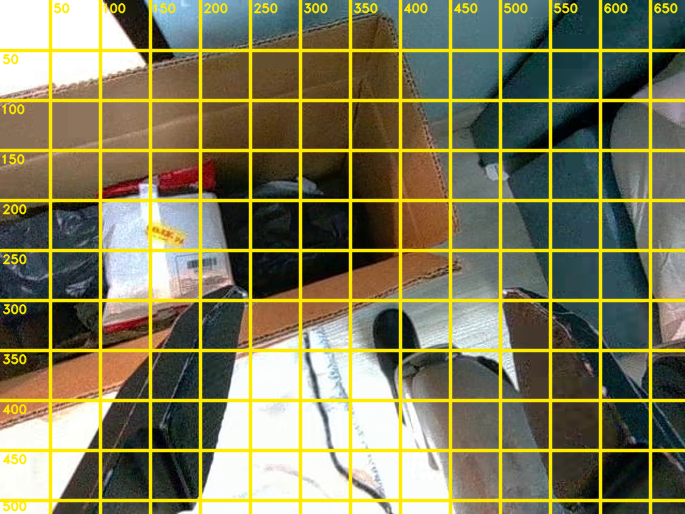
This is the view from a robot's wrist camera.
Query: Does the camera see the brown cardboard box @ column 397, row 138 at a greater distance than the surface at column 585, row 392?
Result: yes
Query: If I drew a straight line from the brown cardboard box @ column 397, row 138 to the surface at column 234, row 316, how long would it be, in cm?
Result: 32.3
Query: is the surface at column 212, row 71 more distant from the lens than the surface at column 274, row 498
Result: no
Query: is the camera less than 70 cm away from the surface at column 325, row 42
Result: yes
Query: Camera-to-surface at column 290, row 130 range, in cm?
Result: 48.9
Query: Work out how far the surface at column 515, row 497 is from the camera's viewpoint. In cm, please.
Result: 16.8
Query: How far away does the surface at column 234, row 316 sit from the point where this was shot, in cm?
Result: 10.2
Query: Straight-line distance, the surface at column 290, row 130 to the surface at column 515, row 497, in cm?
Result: 41.8
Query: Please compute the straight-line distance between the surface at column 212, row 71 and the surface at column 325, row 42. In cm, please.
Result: 9.4
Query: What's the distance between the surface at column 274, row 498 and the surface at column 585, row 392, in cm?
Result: 69.6
